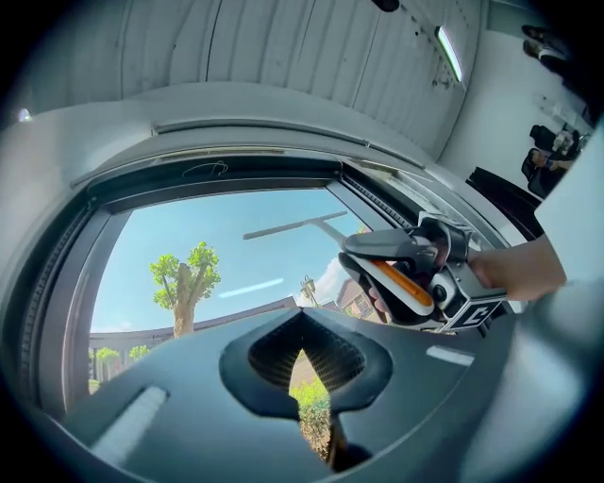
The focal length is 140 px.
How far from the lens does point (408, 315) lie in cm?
11.4

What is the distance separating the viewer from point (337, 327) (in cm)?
7.3

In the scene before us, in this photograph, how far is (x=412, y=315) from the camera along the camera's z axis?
111 millimetres

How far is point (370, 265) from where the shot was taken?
14.3 centimetres

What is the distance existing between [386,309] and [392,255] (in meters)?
0.057

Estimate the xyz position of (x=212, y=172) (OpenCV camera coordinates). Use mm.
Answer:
(-209, -157, 290)

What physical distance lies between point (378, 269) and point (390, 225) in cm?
24.8

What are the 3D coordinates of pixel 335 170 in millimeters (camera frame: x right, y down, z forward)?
(119, -233, 453)

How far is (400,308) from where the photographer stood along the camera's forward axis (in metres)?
0.119

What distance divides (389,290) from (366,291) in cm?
3.2

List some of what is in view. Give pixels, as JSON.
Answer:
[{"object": "squeegee", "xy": [292, 226]}]

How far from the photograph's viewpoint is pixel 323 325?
7.7 centimetres

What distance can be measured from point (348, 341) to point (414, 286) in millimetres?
104

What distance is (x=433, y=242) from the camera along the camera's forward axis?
129 millimetres

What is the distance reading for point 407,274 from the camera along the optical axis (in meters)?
0.141
